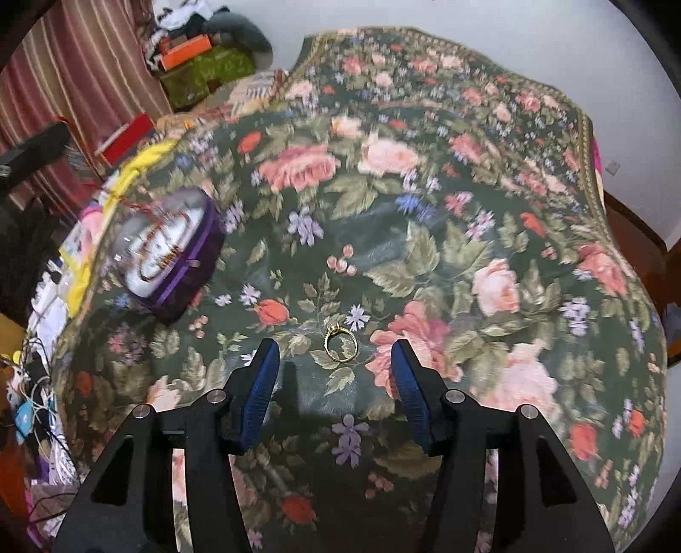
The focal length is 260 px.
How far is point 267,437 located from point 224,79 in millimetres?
1694

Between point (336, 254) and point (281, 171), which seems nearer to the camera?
point (336, 254)

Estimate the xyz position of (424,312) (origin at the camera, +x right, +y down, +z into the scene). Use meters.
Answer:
(0.055, 0.018, 0.148)

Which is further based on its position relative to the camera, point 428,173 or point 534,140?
point 534,140

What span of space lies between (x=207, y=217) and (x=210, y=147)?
0.148 m

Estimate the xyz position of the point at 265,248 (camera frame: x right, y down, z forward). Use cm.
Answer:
(-4.6, -2.3, 17.9)

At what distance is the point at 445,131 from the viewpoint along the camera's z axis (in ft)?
0.863

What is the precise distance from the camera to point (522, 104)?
1.168 feet

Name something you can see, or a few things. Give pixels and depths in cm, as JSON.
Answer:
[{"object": "purple box", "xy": [170, 251], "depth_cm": 16.0}, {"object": "bedspread", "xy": [489, 204], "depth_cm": 15.4}]

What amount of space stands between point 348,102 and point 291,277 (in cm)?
40.8

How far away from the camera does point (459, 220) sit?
0.154 meters

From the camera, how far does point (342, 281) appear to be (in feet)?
0.528

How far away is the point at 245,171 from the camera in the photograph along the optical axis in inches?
8.22

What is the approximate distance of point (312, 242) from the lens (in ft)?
0.551

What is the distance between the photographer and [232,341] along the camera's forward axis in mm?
154

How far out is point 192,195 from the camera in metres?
0.180

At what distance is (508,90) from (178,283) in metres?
0.675

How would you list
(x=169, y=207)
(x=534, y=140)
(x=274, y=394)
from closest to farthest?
(x=274, y=394) → (x=169, y=207) → (x=534, y=140)
